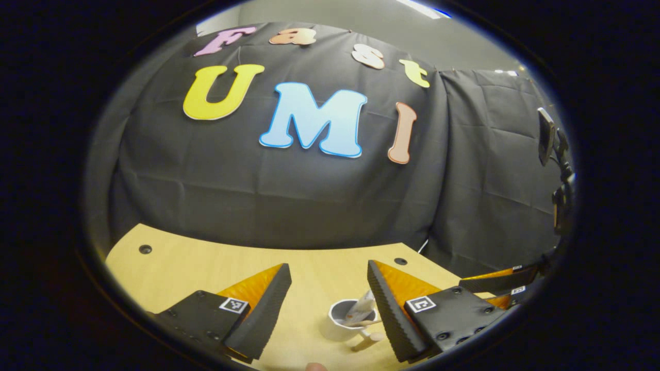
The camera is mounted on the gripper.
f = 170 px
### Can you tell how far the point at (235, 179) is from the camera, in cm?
The depth is 55.6 centimeters.

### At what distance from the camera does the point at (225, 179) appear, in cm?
I'd say 54.1 centimeters.

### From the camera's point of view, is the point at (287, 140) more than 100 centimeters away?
no

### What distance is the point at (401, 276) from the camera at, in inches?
Maybe 4.1 inches.

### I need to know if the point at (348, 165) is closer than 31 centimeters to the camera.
no

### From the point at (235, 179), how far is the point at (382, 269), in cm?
Best guess: 60.6 centimeters.

